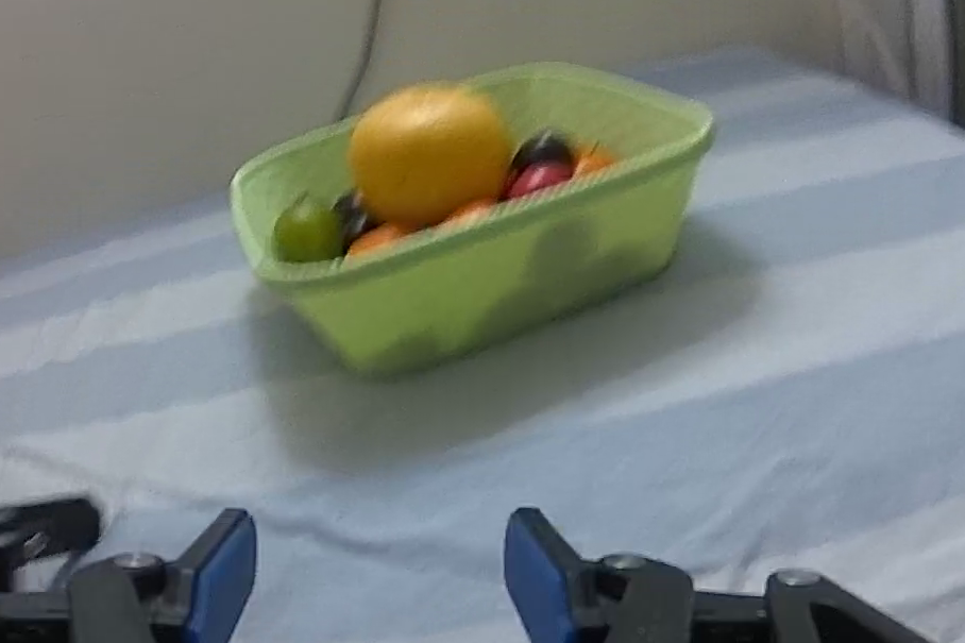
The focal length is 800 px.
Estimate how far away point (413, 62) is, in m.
0.546
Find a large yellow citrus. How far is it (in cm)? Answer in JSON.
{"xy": [434, 148], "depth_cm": 28.5}
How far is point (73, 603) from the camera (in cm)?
8.5
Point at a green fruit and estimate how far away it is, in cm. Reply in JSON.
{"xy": [309, 230], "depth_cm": 30.7}
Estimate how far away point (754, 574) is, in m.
0.165
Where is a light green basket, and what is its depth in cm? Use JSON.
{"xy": [445, 292], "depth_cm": 25.2}
